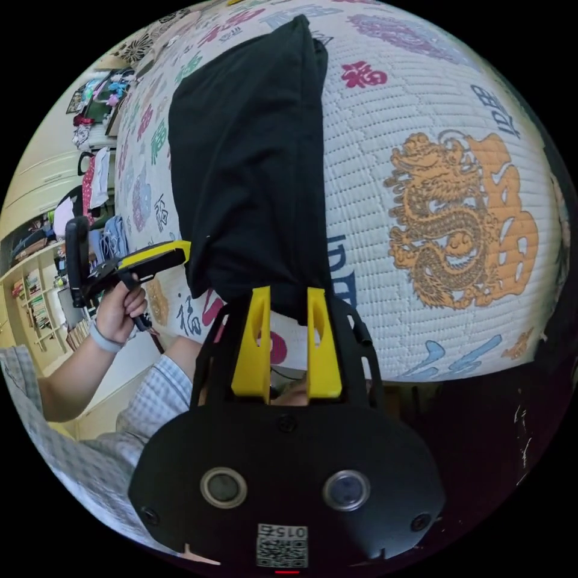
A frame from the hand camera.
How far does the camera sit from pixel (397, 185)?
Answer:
I'd estimate 11.5 centimeters.
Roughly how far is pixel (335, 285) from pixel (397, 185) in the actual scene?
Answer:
My estimate is 11.5 centimeters.
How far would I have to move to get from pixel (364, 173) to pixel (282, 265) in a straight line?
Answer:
Roughly 12.3 centimeters.
